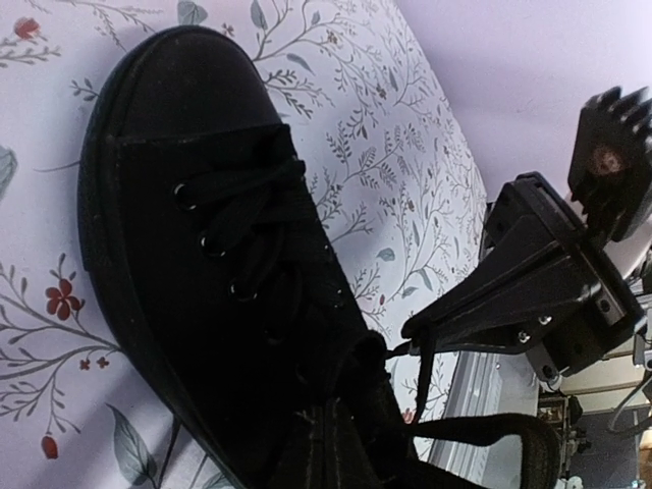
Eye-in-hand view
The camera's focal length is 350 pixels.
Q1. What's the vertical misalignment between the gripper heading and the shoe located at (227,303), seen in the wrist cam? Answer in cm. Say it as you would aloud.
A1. Three centimetres up

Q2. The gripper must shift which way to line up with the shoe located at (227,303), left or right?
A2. Left

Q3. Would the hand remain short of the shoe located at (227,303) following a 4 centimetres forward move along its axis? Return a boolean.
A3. False

